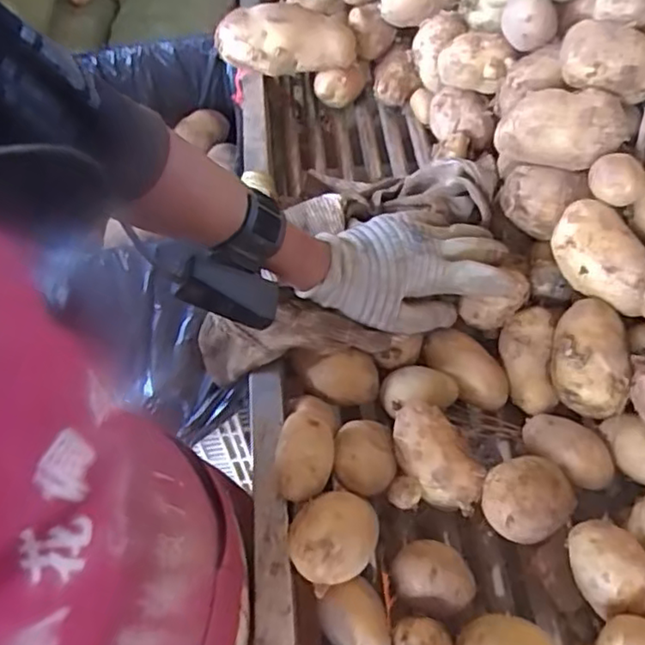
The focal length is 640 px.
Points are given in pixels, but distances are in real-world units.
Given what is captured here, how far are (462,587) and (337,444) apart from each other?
0.128 meters

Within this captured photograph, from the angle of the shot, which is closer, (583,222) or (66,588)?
(66,588)

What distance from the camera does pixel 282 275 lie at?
1.581ft

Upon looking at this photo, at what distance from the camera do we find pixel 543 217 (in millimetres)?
555

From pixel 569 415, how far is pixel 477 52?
0.376 m

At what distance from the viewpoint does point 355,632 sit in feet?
1.322

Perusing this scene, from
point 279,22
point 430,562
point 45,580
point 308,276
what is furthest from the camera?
point 279,22

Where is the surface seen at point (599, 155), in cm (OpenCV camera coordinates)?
(23.4, -14.1, 53.4)

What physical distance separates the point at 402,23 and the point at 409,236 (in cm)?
35.2

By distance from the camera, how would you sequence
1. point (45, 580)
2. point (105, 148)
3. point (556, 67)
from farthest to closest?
1. point (556, 67)
2. point (105, 148)
3. point (45, 580)

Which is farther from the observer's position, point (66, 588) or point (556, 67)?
point (556, 67)

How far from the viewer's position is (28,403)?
23.1 cm

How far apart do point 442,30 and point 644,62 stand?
0.811 feet

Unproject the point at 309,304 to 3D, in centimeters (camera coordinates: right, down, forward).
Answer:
(-1.0, -1.4, 50.9)

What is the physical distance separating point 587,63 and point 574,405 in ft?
0.920

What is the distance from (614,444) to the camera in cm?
47.0

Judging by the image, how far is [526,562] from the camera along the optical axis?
45.2cm

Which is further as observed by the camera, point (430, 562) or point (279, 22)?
point (279, 22)

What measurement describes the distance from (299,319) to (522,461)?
19.8 centimetres

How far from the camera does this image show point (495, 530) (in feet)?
1.491

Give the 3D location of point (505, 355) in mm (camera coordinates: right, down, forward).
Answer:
(153, 27, 528)

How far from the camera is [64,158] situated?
33.5cm

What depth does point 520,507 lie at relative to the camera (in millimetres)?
433
